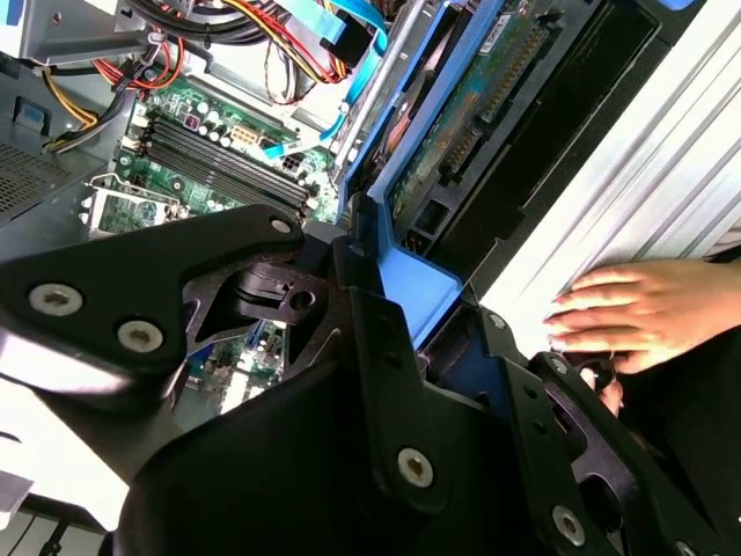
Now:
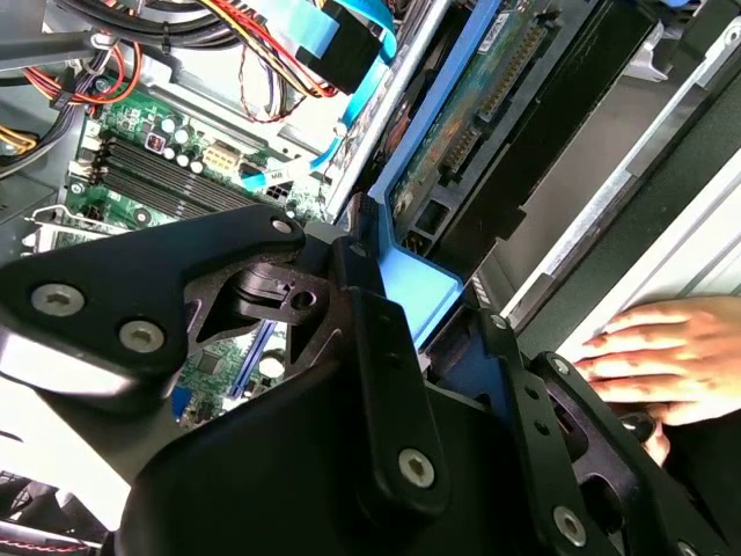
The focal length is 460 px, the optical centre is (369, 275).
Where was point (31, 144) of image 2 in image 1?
[94, 121]
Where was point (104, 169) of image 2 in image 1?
[149, 144]
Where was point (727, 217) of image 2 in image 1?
[672, 190]
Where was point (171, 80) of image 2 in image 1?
[205, 71]
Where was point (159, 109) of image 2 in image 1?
[195, 94]
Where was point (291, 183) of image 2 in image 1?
[303, 154]
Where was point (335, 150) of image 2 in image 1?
[339, 125]
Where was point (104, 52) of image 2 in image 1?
[155, 47]
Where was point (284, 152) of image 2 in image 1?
[296, 131]
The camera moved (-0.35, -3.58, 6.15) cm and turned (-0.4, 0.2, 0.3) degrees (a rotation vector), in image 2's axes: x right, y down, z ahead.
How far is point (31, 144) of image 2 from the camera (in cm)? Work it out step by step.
In image 1: (94, 121)
Lens distortion: small
Without the rotation = (94, 121) rotated by (0.4, -0.2, -0.3) degrees = (90, 119)
Shift in x = 90 − 31 = 59 px
Pixels from centre = 90 − 369 = -279 px
Depth = (focal length × move right − pixels from centre × move ahead) ÷ shift = (460 × (-0.35) − (-279) × 6.15) ÷ 59 = (-161 − (-1715.85)) ÷ 59 = 1554.85 ÷ 59 = 26.4 cm
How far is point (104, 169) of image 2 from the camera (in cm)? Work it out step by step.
In image 1: (149, 144)
Lens distortion: small
Without the rotation = (149, 144) rotated by (0.4, -0.2, -0.3) degrees = (146, 141)
Shift in x = 146 − 104 = 42 px
Pixels from centre = 146 − 369 = -223 px
Depth = (focal length × move right − pixels from centre × move ahead) ÷ shift = (460 × (-0.35) − (-223) × 6.15) ÷ 42 = (-161 − (-1371.45)) ÷ 42 = 1210.45 ÷ 42 = 28.8 cm
